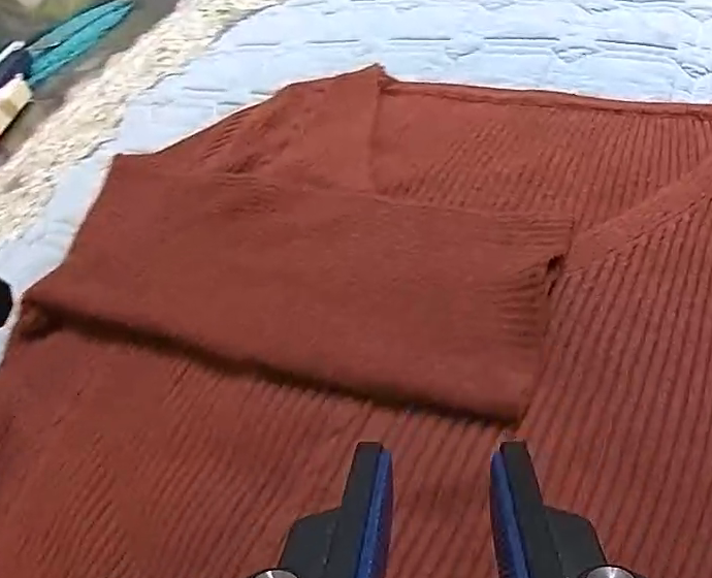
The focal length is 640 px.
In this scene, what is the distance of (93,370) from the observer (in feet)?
0.74

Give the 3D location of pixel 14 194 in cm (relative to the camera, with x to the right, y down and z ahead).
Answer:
(-24.3, -6.7, 40.1)

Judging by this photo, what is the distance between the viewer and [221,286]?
0.23m

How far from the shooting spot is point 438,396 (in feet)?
0.57

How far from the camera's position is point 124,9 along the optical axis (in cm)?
67.7

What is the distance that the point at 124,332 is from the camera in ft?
0.77

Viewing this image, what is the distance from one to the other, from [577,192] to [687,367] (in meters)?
0.08

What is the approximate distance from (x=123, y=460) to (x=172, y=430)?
20 mm

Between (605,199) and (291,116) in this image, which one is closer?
(605,199)

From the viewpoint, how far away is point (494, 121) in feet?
0.85

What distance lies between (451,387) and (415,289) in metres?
0.04

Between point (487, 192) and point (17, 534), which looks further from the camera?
point (487, 192)

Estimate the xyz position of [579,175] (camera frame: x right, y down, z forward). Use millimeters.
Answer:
(81, -42, 220)

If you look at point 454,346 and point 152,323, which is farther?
point 152,323

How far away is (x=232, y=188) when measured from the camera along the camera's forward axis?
27.6 centimetres

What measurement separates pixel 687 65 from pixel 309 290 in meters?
0.20

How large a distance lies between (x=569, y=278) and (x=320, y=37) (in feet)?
0.89

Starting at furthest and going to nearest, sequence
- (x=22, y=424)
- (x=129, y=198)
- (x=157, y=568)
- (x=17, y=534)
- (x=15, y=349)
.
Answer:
(x=129, y=198) → (x=15, y=349) → (x=22, y=424) → (x=17, y=534) → (x=157, y=568)

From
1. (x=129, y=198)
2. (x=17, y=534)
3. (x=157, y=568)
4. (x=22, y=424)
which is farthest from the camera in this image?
(x=129, y=198)

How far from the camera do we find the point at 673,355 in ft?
0.52

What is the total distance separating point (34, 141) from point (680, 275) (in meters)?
0.48

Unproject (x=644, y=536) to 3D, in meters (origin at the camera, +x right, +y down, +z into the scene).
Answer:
(0.065, 0.057, 0.127)

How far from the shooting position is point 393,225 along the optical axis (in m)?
0.23
